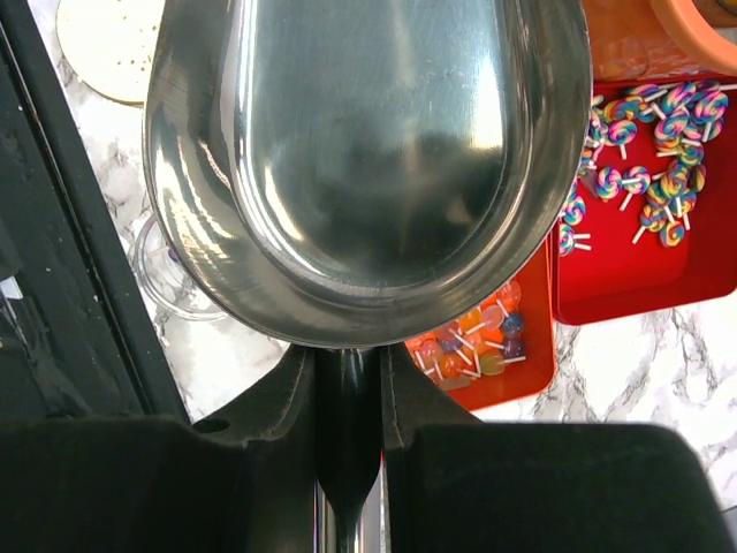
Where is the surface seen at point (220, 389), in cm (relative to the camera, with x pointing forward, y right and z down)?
(37.4, -12.5, 9.2)

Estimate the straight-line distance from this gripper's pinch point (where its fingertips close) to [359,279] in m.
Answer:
0.03

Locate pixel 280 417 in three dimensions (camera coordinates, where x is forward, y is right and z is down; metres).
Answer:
(0.079, -0.016, 0.024)

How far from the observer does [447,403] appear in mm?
85

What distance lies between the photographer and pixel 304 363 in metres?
0.11

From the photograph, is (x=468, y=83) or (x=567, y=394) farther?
(x=567, y=394)

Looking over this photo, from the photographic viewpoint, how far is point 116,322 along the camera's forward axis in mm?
351

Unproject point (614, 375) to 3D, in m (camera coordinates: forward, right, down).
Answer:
(0.457, 0.247, 0.098)

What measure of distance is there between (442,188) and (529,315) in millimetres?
286

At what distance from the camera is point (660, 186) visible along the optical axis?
40.2cm

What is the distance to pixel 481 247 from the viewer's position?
13.2 cm

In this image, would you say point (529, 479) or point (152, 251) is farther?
point (152, 251)

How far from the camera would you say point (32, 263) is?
0.32 m

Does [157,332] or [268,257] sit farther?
[157,332]

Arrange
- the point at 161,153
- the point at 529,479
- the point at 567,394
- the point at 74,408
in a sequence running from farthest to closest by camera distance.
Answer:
1. the point at 567,394
2. the point at 74,408
3. the point at 161,153
4. the point at 529,479

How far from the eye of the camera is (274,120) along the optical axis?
0.14 meters

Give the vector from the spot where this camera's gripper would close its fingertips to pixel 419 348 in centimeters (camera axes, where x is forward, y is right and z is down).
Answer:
(24.5, 4.8, 4.1)

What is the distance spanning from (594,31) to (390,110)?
0.20 m

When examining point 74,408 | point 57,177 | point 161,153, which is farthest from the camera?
point 74,408

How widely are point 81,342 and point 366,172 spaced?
312 millimetres

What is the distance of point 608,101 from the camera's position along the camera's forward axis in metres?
0.37

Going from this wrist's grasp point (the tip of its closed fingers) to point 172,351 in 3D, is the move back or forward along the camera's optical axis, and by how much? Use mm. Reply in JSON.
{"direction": "forward", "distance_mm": 210}

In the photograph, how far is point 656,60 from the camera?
0.26 m

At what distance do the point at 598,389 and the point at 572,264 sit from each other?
0.14m

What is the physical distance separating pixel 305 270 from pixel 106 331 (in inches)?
11.25

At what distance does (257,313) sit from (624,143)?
396 millimetres

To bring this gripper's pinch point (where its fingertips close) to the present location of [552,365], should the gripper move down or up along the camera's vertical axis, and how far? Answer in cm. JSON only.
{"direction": "down", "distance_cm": 5.2}
